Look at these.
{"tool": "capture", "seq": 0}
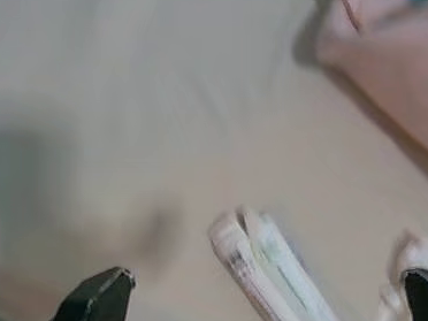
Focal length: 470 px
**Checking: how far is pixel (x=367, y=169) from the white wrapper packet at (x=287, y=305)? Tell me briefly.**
Straight-line distance, pixel (x=367, y=169) to the white wrapper packet at (x=287, y=305): 10.0cm.

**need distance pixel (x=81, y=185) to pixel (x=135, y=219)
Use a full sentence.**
Measured in 3D, the distance from pixel (x=81, y=185) to pixel (x=135, y=219) is 3.8cm.

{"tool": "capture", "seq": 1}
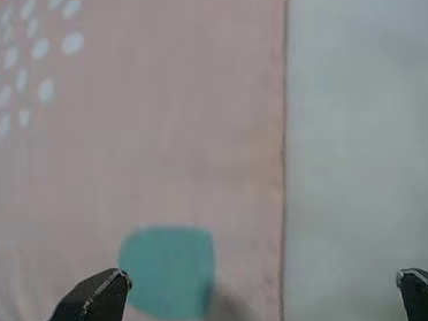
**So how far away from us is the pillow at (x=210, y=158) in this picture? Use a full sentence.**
The distance between the lens and the pillow at (x=210, y=158) is 14.9cm.

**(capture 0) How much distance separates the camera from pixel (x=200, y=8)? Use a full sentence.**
The depth at pixel (x=200, y=8) is 32.2cm.

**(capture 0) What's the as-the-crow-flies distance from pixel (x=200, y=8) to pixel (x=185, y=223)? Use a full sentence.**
The segment joining pixel (x=200, y=8) and pixel (x=185, y=223) has a length of 14.7cm.

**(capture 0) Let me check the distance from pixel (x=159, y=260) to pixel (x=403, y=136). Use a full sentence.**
The real-world distance between pixel (x=159, y=260) and pixel (x=403, y=136) is approximately 17.5cm.

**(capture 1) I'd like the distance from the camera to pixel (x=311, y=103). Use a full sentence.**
The estimated depth of pixel (x=311, y=103) from the camera is 13.9cm.

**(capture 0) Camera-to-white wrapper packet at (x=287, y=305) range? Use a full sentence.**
The depth of the white wrapper packet at (x=287, y=305) is 26.0cm.

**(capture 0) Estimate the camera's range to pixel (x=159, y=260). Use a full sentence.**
The depth at pixel (x=159, y=260) is 26.6cm.

